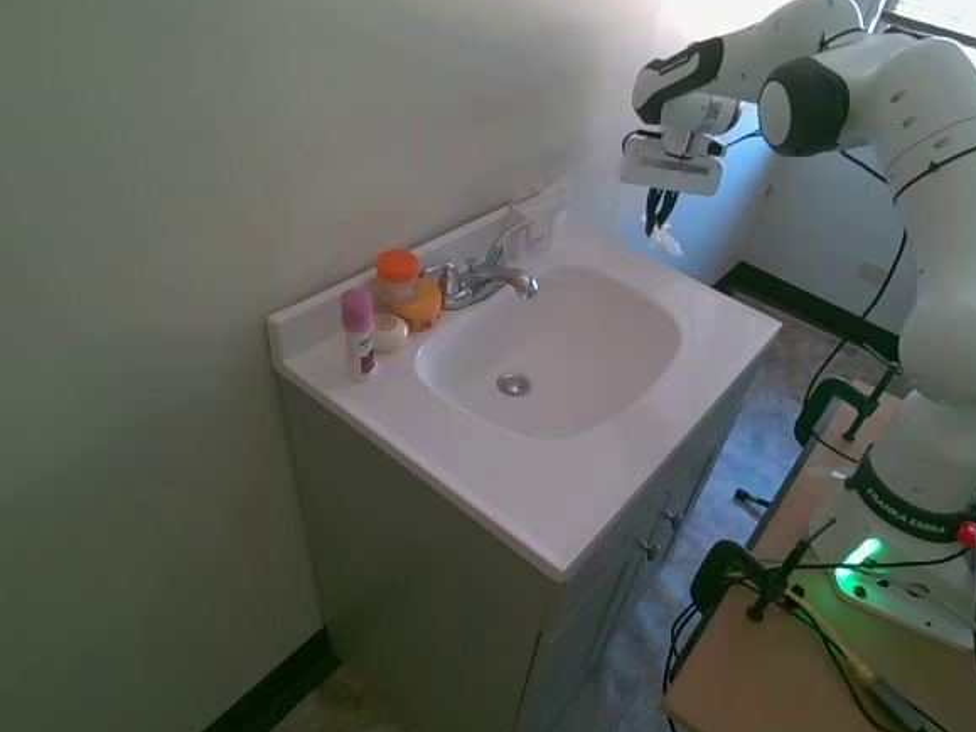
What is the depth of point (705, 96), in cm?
105.1
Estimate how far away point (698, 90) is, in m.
0.95
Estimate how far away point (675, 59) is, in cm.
98.5
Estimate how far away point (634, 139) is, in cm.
120.6
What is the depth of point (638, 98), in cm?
106.9
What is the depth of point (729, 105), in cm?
106.2
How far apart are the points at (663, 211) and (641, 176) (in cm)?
9.1
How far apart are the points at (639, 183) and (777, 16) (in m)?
0.43
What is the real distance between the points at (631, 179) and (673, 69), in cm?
26.5
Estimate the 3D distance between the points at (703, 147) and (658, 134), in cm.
8.6
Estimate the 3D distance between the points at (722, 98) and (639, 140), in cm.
18.7
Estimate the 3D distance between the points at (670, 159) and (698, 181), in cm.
7.5
